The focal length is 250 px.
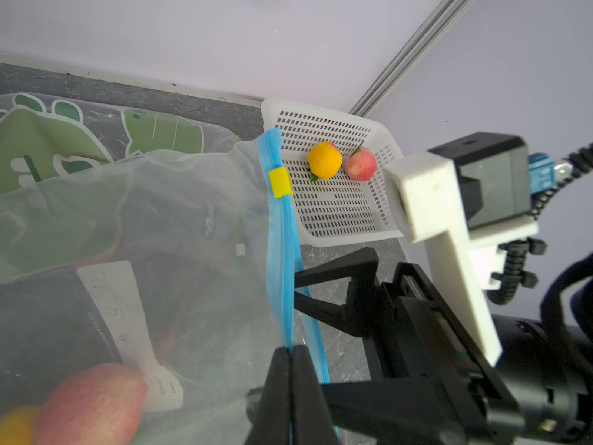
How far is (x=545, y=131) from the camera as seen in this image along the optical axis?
465 millimetres

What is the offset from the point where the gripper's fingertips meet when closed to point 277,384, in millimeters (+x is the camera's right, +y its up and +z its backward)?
(-1, 4, 21)

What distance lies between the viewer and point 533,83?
470 mm

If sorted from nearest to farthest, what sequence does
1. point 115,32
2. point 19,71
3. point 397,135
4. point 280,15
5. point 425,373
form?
point 425,373 → point 19,71 → point 115,32 → point 280,15 → point 397,135

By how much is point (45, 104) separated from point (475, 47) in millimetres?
731

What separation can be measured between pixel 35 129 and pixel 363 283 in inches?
13.66

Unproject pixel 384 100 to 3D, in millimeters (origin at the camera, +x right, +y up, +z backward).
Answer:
(242, 315, -698)

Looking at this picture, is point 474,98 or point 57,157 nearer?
point 57,157

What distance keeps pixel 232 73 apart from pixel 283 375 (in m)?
0.570

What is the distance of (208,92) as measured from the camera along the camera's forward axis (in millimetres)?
516

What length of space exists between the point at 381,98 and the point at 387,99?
0.058 ft

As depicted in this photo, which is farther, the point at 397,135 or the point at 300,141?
the point at 397,135

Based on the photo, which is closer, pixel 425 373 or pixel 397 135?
pixel 425 373

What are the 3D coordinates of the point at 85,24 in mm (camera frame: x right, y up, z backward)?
(-329, 288, -368)

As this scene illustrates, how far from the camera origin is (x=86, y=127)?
27.6cm

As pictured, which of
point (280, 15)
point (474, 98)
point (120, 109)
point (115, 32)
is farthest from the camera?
point (474, 98)

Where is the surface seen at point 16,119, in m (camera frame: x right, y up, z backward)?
(-0.281, 0.097, -0.234)

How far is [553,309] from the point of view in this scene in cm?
11.6

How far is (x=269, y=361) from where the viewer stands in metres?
0.331

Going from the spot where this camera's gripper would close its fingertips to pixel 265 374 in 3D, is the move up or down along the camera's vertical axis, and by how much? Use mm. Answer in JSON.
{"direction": "down", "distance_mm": 132}

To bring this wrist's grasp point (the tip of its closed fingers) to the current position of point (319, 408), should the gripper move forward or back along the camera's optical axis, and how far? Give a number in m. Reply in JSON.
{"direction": "back", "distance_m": 0.028}

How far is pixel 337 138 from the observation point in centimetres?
57.0

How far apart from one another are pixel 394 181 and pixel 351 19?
1.809ft

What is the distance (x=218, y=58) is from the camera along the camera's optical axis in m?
0.478

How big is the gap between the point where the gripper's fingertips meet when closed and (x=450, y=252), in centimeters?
8.0

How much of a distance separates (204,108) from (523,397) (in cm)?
54.8

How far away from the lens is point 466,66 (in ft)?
1.790
